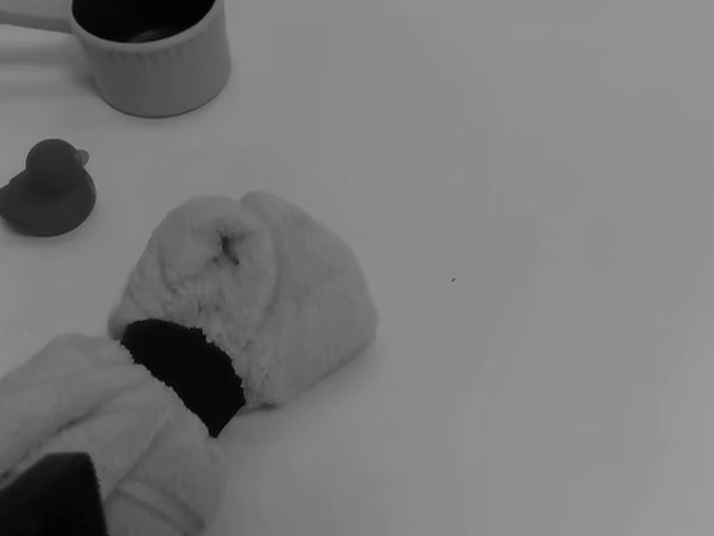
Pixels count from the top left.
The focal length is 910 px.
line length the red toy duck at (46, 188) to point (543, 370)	26.4 cm
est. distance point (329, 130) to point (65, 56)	18.2 cm
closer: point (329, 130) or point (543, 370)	point (543, 370)
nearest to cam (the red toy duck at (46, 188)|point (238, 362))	point (238, 362)
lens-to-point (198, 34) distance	50.8 cm
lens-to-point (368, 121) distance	53.6 cm
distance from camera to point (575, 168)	50.6 cm
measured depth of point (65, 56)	58.1 cm
